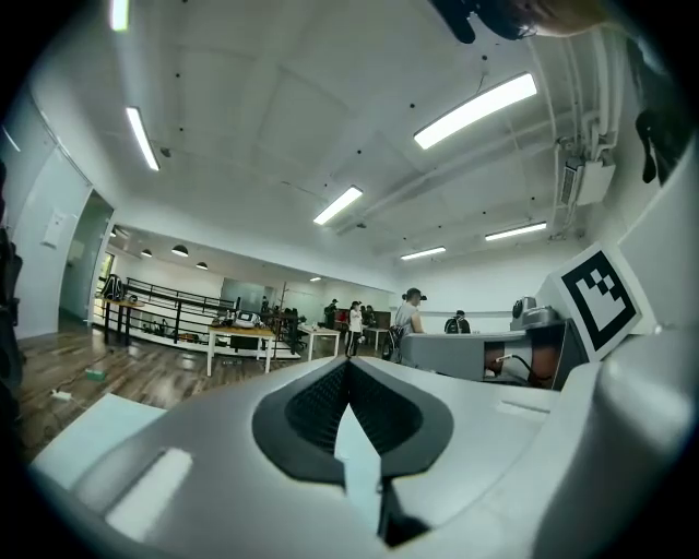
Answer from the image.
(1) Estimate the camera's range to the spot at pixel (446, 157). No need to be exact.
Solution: 7 feet
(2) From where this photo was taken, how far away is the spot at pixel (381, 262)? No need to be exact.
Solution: 19 feet
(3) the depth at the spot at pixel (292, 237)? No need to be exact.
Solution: 13 feet
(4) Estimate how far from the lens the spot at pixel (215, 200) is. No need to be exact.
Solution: 9 feet
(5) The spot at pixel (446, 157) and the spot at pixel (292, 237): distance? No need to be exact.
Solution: 12 feet
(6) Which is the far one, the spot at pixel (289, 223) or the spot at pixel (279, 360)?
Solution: The spot at pixel (289, 223)
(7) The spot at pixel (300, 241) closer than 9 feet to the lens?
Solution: No
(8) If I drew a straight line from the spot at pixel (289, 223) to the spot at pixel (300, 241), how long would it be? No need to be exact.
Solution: 2 feet
